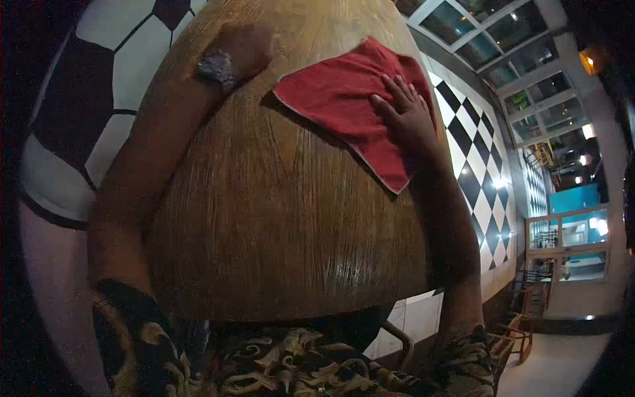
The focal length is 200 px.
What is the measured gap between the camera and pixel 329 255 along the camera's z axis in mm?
279

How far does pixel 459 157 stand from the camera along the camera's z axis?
1574 millimetres

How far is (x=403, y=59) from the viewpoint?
39.2 centimetres

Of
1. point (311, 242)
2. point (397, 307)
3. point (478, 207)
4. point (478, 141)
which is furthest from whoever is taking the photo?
point (478, 141)

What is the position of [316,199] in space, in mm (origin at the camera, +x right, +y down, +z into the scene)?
(-19, -3, 284)

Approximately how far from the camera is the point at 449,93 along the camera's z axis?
1.750m

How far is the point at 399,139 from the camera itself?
0.340 metres

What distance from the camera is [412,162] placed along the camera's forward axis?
343 mm

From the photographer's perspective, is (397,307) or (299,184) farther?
(397,307)

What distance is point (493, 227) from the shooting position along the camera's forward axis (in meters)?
1.700

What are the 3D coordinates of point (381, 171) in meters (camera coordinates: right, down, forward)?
(0.085, -0.050, 0.325)

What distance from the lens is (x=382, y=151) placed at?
0.331 meters

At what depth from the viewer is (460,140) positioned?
1.673 m

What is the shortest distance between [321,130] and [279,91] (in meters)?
0.097

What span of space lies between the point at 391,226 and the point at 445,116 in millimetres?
1934

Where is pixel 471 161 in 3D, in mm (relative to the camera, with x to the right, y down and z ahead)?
(1462, -419, 1692)

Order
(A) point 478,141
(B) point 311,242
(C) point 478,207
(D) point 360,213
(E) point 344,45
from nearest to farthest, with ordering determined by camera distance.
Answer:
(B) point 311,242 → (D) point 360,213 → (E) point 344,45 → (C) point 478,207 → (A) point 478,141

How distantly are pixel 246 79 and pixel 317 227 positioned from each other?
262 mm

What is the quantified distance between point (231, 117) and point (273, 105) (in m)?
0.067

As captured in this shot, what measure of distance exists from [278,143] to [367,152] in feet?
0.465

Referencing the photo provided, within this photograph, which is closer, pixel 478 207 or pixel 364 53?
pixel 364 53

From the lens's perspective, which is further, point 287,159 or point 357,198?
point 357,198

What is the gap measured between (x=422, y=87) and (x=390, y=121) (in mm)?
167
